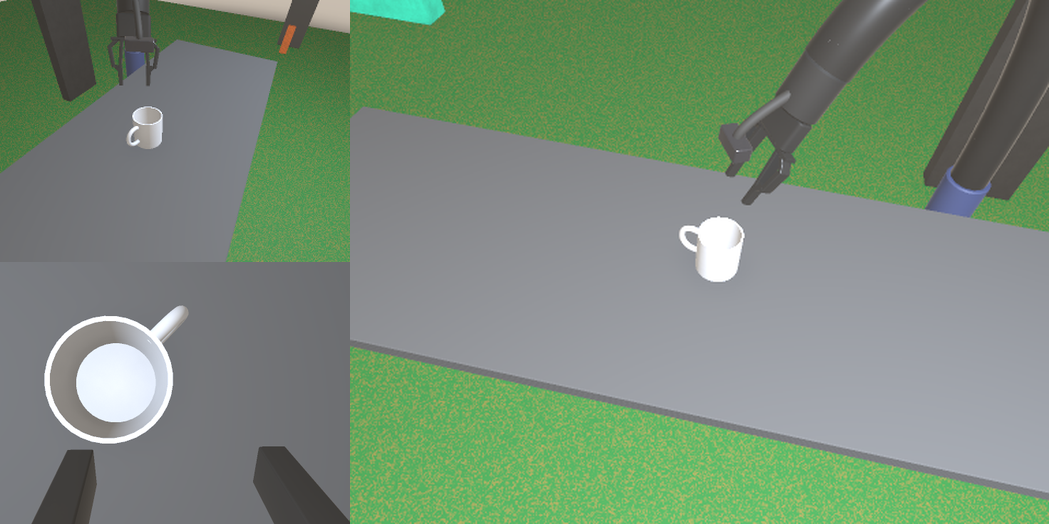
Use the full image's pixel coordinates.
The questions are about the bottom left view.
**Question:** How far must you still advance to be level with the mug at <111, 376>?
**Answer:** 0.144 metres

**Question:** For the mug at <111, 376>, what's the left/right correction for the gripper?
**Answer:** Left: 0.038 metres

